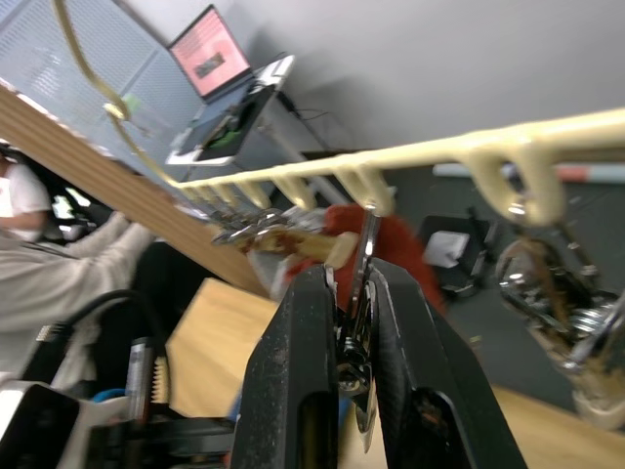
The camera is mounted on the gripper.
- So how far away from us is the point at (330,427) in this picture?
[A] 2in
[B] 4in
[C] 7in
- [A]
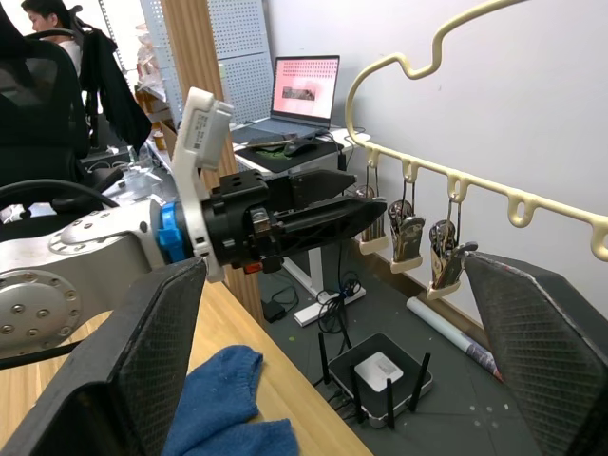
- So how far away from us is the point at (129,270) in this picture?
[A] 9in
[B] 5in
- [A]
